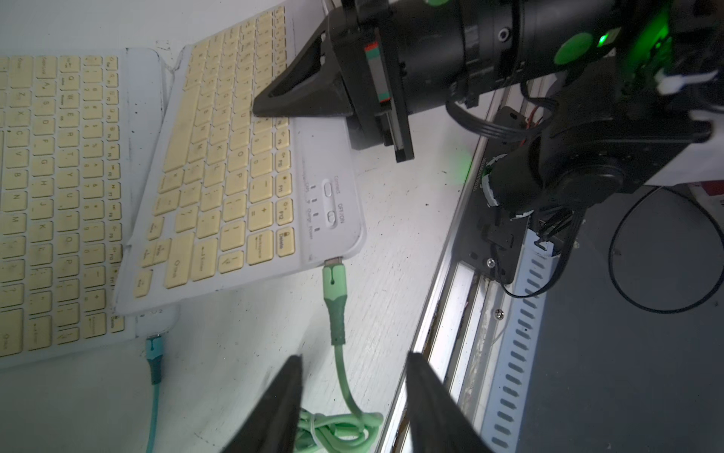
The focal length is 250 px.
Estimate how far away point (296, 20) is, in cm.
20.9
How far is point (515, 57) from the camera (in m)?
0.123
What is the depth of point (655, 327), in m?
0.298
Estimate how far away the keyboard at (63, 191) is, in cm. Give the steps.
True size ≈ 23.8 cm
Edge pixels: (61, 54), (67, 352)
Apparent size = sqrt((67 - 61)^2 + (352 - 54)^2) = 298 px
Distance = focal length * true size / apparent size = 250 * 23.8 / 298 = 20.0 cm
